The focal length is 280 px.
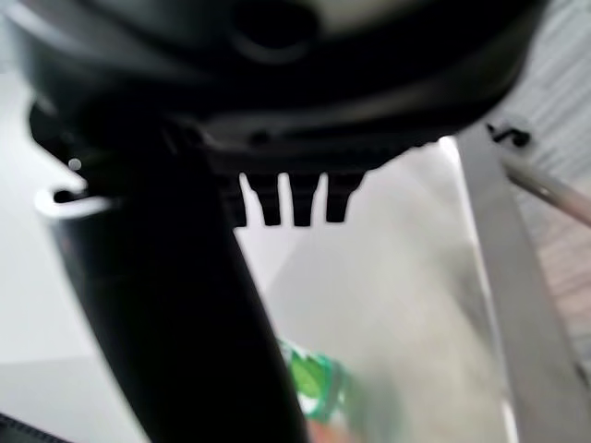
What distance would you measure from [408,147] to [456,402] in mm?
116

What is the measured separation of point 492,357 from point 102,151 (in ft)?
0.49

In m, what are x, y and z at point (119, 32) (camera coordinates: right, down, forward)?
(-0.026, -0.029, 0.041)

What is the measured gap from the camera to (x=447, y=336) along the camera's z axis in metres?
0.14

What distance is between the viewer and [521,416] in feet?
0.32

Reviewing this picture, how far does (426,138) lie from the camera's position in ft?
0.20

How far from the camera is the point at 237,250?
2.40 inches

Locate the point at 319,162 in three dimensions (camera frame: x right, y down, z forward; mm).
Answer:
(7, -18, 74)

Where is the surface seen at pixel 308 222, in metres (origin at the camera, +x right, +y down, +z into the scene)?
(0.008, -0.004, 0.159)

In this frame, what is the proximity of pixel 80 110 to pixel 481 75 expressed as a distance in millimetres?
73

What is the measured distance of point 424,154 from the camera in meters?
0.32

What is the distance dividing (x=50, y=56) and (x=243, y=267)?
4.8cm

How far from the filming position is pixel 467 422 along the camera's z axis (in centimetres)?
11.1

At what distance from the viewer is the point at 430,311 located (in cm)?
21.3

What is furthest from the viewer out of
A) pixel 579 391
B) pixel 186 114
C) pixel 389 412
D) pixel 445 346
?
pixel 389 412

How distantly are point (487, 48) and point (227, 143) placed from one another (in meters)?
0.05

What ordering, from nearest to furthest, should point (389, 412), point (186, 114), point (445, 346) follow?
point (186, 114)
point (445, 346)
point (389, 412)

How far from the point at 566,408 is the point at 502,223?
0.08 meters

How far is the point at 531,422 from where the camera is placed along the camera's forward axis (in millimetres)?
95

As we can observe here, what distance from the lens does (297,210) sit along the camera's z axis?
0.15m

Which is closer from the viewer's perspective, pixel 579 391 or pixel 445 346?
pixel 579 391

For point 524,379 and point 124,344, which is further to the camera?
point 524,379

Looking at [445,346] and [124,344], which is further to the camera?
[445,346]
